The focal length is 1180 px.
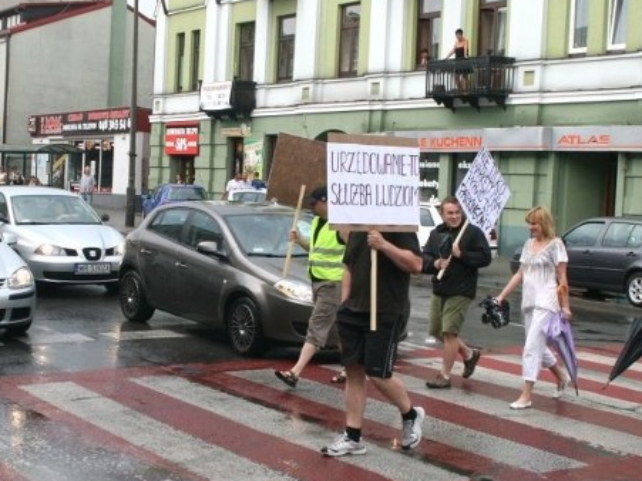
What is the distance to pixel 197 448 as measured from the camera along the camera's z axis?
25.4 feet

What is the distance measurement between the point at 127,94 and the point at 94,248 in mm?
44918

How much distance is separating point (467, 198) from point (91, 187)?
35.0 m

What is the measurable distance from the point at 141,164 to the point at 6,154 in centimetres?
770

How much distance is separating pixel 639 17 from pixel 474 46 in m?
5.43

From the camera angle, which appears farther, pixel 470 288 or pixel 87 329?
pixel 87 329

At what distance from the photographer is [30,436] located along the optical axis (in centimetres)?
802

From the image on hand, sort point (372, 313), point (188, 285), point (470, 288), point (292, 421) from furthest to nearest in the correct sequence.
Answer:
point (188, 285) → point (470, 288) → point (292, 421) → point (372, 313)

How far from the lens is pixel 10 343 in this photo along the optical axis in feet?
39.8

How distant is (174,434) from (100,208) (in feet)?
134

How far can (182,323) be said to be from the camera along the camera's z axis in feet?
46.0

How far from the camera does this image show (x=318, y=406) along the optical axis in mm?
9311

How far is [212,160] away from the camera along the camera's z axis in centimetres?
4071

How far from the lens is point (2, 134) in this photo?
192 feet

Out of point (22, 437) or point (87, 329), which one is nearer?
point (22, 437)

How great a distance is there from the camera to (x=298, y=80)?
36.3 meters

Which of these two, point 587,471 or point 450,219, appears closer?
point 587,471

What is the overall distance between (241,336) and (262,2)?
90.7 ft

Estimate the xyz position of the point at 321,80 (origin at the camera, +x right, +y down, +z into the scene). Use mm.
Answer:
(-1, -4822, 35455)

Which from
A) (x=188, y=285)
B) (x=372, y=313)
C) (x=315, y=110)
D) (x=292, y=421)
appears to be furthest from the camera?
(x=315, y=110)

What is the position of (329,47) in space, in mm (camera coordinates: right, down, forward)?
(254, -5772, 35250)

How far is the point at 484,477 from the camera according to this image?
284 inches

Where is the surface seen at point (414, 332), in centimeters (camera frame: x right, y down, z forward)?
(114, 112, 1432)
